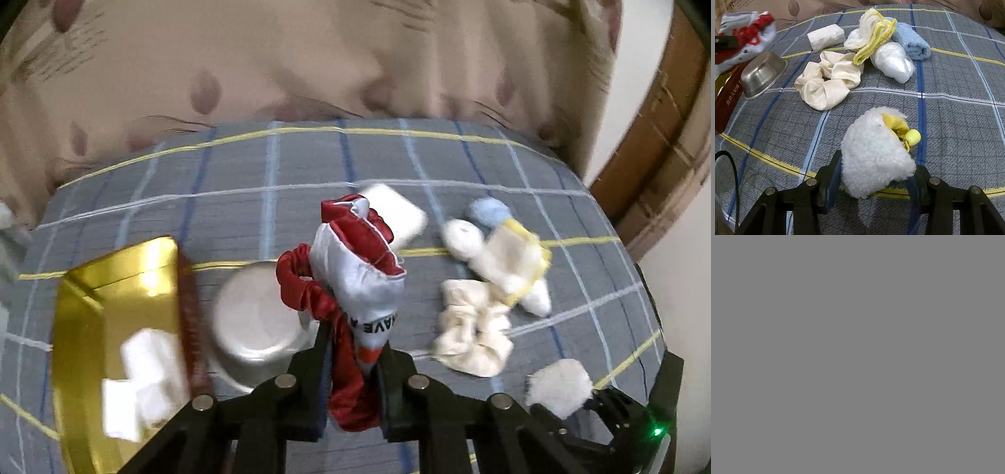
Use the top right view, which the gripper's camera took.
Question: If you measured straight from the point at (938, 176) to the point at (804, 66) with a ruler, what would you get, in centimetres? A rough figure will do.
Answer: 26 centimetres

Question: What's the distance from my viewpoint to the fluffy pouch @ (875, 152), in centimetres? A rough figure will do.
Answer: 8 centimetres

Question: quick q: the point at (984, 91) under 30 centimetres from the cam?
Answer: Yes

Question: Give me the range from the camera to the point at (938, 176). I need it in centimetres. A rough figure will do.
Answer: 10 centimetres

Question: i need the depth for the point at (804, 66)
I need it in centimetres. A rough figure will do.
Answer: 24 centimetres

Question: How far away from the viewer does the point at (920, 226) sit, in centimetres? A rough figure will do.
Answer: 8 centimetres

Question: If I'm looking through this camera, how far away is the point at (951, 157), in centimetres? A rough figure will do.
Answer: 11 centimetres

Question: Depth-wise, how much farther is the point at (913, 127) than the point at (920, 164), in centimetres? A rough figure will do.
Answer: 2 centimetres

